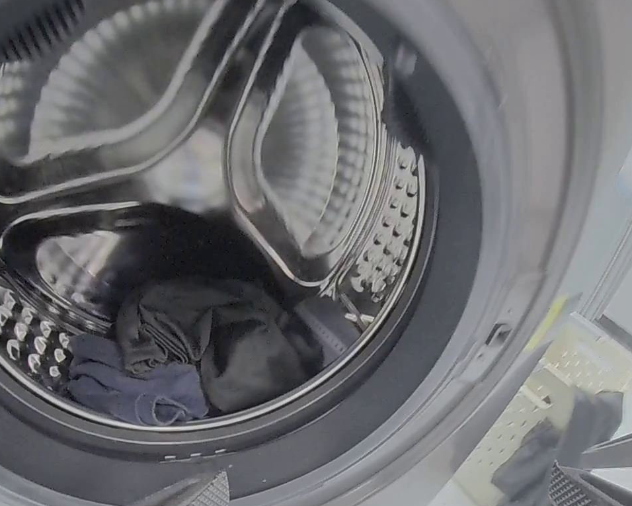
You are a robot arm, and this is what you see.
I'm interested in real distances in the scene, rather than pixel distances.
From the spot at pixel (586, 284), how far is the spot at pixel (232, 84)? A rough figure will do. roughly 39 centimetres
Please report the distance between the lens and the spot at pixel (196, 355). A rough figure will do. roughly 32 centimetres
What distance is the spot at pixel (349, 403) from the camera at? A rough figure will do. roughly 26 centimetres
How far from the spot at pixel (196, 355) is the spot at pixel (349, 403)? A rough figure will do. roughly 15 centimetres
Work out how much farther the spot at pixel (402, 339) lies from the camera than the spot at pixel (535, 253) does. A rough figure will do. roughly 5 centimetres
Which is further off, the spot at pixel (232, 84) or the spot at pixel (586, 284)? the spot at pixel (232, 84)
